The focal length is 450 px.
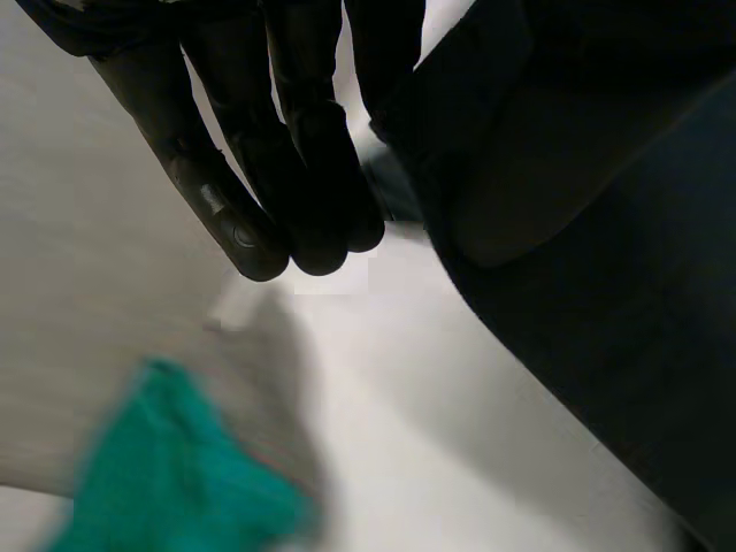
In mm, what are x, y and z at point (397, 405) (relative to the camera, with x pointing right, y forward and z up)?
(21, 341, -95)

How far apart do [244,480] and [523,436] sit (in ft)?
0.669

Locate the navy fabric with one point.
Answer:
(599, 230)

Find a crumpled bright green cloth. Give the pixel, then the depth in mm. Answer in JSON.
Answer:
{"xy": [174, 470], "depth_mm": 365}

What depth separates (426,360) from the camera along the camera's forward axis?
13.61 inches

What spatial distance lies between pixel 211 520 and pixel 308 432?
3.82 inches

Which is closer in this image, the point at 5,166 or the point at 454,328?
the point at 454,328

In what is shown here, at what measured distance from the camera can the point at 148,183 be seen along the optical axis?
0.596m

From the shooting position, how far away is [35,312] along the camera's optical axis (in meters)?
0.559

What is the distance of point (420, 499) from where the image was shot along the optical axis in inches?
11.44

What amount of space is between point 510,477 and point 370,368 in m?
0.150

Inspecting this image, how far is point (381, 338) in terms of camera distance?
0.390 meters

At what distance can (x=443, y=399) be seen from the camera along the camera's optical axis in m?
0.317

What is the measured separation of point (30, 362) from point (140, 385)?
9.18 inches

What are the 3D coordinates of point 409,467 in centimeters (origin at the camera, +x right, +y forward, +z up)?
(2.8, 30.8, -12.8)

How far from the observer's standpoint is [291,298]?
20.42 inches

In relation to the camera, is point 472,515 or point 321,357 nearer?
point 472,515

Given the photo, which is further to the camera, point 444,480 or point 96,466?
point 96,466

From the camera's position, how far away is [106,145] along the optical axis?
0.557 m
